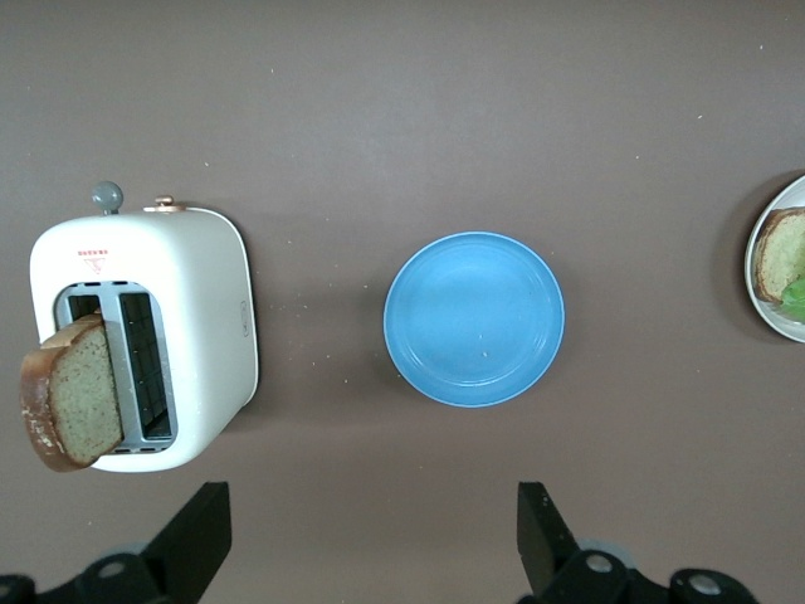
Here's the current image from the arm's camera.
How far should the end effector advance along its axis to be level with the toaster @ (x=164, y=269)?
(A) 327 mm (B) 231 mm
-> B
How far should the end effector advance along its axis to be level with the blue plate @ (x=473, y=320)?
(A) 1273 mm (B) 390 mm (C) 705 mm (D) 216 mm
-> B
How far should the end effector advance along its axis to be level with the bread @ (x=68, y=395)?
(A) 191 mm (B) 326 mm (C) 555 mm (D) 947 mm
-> A
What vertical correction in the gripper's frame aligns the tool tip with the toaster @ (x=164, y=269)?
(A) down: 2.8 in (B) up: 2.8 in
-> B
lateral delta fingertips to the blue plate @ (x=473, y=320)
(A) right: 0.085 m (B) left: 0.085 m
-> A
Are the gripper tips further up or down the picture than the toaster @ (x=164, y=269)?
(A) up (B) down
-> B
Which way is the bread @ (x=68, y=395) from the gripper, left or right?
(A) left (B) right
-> A
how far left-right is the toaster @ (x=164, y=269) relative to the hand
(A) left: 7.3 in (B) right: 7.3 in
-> A
